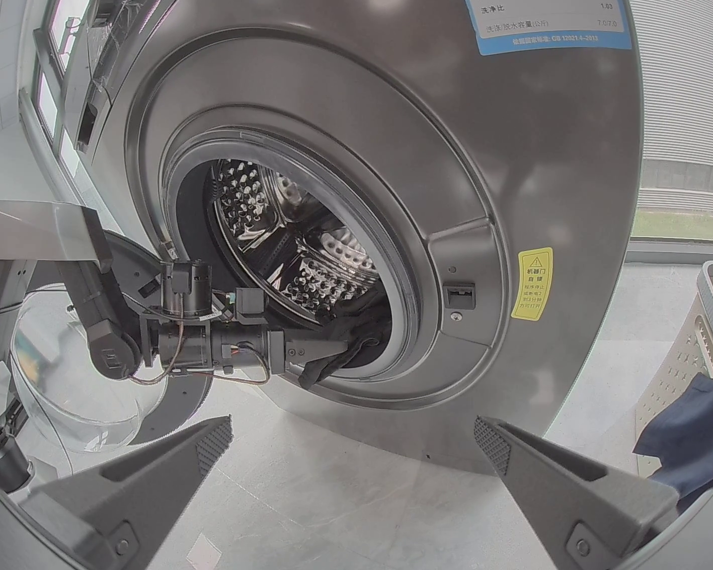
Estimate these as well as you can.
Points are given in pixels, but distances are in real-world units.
| spatial distance the point at x=323, y=65 to the point at x=345, y=90 | 0.018 metres |
| lens-to-point at x=323, y=65 distance | 0.108 metres |
| camera-nearest of the point at x=328, y=248 and the point at x=422, y=444 | The point at x=422, y=444 |
| camera-to-point at x=251, y=469 distance | 0.551 metres |
| the point at x=345, y=90 distance from lens | 0.115 metres |
| distance camera to the point at x=123, y=209 | 0.310 metres |
| Euclidean the point at x=123, y=209–the point at x=251, y=469 | 0.648 metres |
